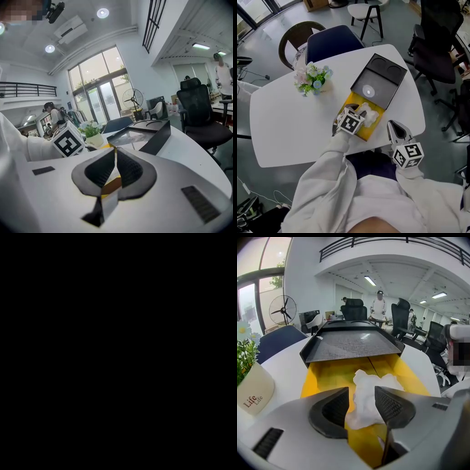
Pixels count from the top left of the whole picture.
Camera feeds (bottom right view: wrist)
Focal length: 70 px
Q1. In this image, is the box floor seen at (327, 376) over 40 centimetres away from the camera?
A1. nope

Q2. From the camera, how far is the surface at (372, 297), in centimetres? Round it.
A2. ~420 centimetres

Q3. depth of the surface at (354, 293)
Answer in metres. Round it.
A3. ~3.89 metres

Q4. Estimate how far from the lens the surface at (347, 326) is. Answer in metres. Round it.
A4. ~0.22 metres

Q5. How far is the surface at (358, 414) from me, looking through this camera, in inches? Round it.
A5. ~4 inches

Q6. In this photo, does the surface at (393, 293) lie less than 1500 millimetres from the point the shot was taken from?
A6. nope

